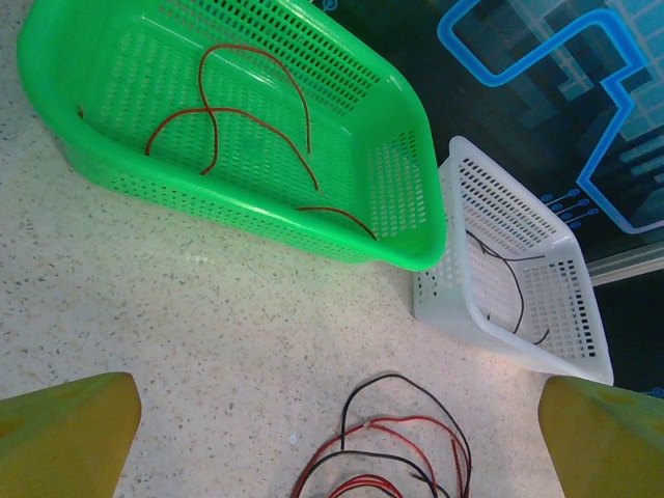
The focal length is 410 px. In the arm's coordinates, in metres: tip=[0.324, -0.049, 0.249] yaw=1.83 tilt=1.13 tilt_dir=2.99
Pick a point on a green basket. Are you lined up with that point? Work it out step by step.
Green basket: pixel (114, 62)
Where the gripper would land if lowered vertically: (94, 440)
Gap right in the image ≈ -0.067 m, after correcting for the viewing angle (in raw pixels, the point is right of the landing spot)
Gap up in the image ≈ 0.297 m
Image right, in the arm's axes = (cos(yaw), sin(yaw)) = (cos(1.83), sin(1.83)) = (-0.256, 0.967)
Image up, in the arm's axes = (-sin(yaw), cos(yaw)) = (-0.967, -0.256)
Move = gap right × image right + gap up × image up = -0.067 × (-0.256, 0.967) + 0.297 × (-0.967, -0.256) = (-0.270, -0.141) m
Goal = tip + move = (0.324, -0.049) + (-0.270, -0.141) = (0.054, -0.190) m
Length of the move = √((-0.270)² + (-0.141)²) = 0.305 m
Lined up (within 0.02 m)? 0.305 ≥ 0.02, so no
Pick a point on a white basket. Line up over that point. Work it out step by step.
White basket: pixel (469, 287)
Where the gripper would land if lowered vertically: (94, 440)
Gap right in the image ≈ 0.278 m
Gap up in the image ≈ 0.146 m
Image right, in the arm's axes = (cos(yaw), sin(yaw)) = (cos(1.83), sin(1.83)) = (-0.256, 0.967)
Image up, in the arm's axes = (-sin(yaw), cos(yaw)) = (-0.967, -0.256)
Move = gap right × image right + gap up × image up = 0.278 × (-0.256, 0.967) + 0.146 × (-0.967, -0.256) = (-0.212, 0.231) m
Goal = tip + move = (0.324, -0.049) + (-0.212, 0.231) = (0.112, 0.182) m
Length of the move = √((-0.212)² + 0.231²) = 0.314 m
Lined up before moving (within 0.02 m)? 0.314 ≥ 0.02, so no
